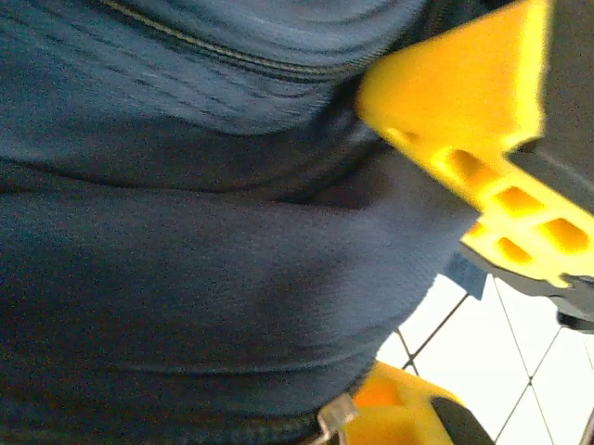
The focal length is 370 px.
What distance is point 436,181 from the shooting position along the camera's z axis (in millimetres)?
85

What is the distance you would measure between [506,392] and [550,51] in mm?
265

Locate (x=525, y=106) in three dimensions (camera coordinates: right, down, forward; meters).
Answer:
(0.040, -0.021, 0.064)

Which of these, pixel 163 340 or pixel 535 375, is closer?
pixel 163 340

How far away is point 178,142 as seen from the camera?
7.6 cm

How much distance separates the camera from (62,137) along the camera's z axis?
0.229 feet

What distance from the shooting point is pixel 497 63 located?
0.224 feet

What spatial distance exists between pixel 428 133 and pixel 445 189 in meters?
0.02

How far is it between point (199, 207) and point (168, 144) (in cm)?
1.6

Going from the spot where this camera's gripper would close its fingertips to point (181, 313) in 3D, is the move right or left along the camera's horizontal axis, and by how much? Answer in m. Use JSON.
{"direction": "left", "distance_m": 0.022}

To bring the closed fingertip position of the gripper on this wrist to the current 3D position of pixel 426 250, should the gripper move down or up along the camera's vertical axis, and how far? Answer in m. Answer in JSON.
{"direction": "up", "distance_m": 0.028}

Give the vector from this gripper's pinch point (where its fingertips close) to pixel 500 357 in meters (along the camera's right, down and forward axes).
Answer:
(0.144, 0.060, 0.163)

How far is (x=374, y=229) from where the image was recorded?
0.08 meters

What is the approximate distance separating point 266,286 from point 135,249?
25 mm

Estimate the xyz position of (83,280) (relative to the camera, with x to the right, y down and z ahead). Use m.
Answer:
(-0.038, 0.010, 0.065)

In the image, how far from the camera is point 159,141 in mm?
75

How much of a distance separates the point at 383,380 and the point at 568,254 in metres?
0.05

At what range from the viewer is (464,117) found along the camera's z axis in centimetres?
6.9

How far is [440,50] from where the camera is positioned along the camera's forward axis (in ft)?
0.25

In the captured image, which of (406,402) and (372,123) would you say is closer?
(406,402)

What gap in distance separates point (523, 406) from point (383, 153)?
280 mm

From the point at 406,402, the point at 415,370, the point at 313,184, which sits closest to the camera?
the point at 406,402

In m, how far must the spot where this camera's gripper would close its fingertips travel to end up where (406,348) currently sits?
0.13

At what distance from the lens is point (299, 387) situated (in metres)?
0.07

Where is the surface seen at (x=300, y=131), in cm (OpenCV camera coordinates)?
(0.1, -2.2, 8.6)

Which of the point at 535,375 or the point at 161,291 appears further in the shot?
the point at 535,375

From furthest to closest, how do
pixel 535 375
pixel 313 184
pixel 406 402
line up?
pixel 535 375
pixel 313 184
pixel 406 402
